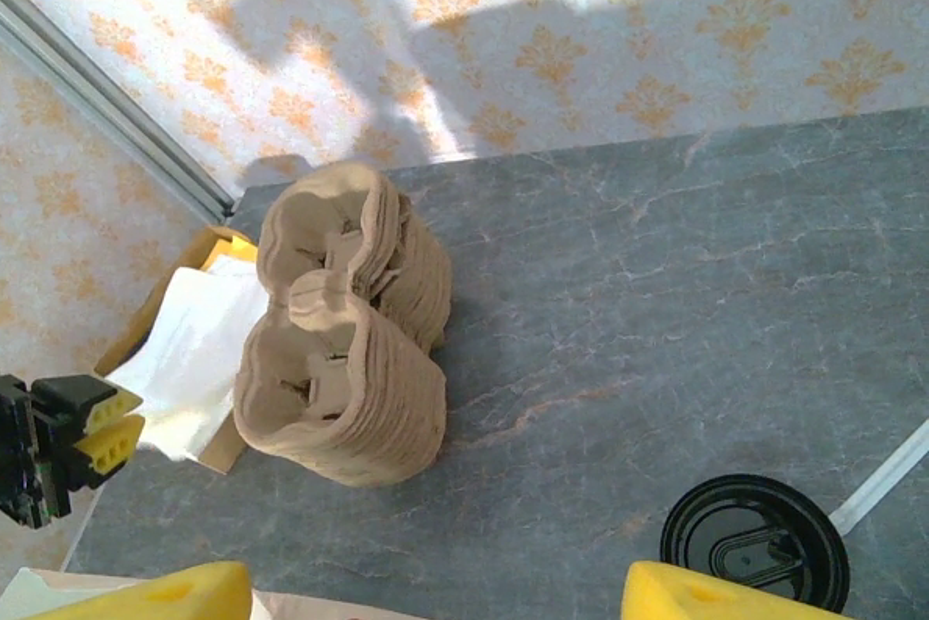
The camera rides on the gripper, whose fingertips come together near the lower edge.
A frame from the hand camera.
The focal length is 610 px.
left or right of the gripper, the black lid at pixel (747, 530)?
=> Right.
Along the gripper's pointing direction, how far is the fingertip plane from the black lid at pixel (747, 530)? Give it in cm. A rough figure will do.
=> 20 cm.
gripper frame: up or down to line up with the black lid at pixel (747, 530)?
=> Down.
